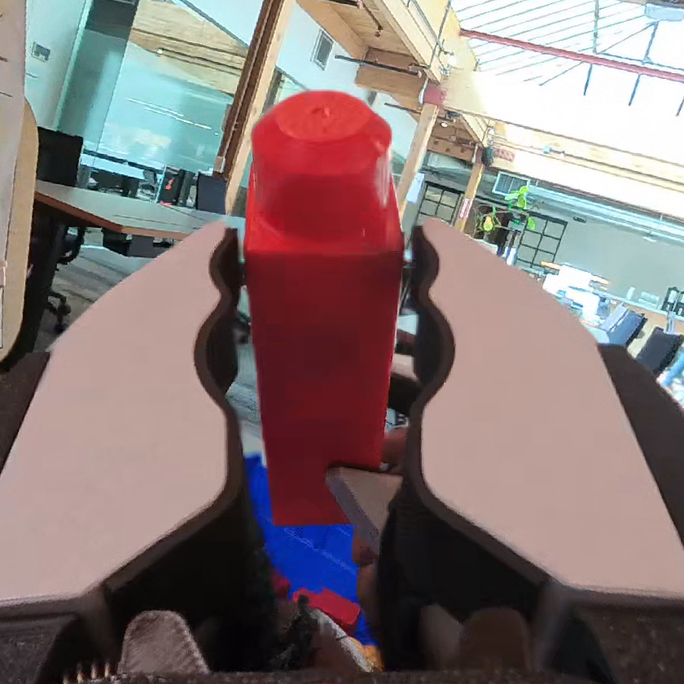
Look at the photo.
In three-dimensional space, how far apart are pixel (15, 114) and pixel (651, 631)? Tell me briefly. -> About 558 millimeters, straight-line.
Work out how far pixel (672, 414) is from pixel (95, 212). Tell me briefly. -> Estimated: 2620 millimeters.
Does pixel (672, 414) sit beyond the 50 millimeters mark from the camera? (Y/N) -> Y
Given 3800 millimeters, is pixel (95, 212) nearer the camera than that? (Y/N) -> Y
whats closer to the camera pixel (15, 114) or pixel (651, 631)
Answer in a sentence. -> Pixel (651, 631) is in front.
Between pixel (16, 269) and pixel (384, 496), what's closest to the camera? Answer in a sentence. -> It's pixel (384, 496).
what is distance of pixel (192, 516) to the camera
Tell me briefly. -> About 72 millimeters from the camera.
